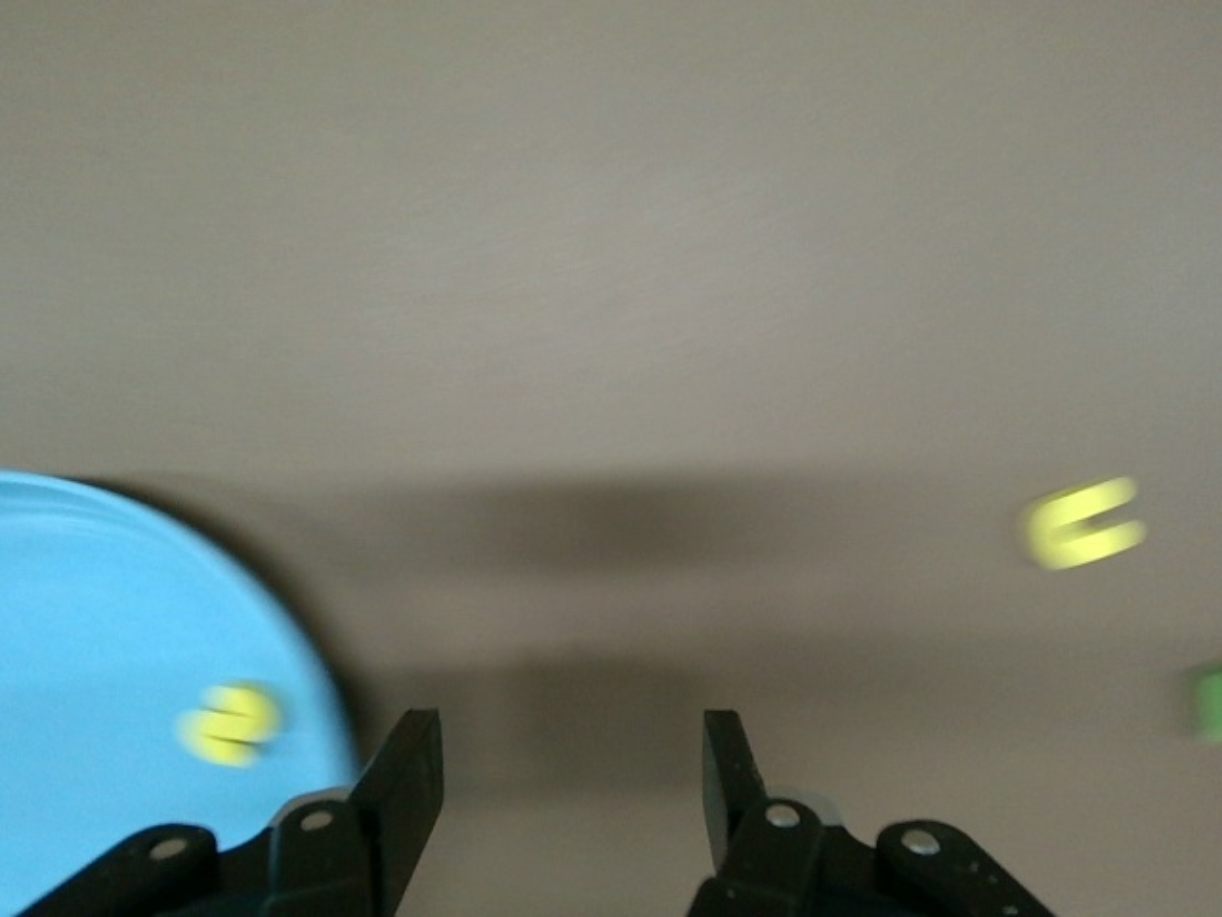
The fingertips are 7 centimetres off the work surface.
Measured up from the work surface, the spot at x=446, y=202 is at 0 centimetres.
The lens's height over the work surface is 23 centimetres.
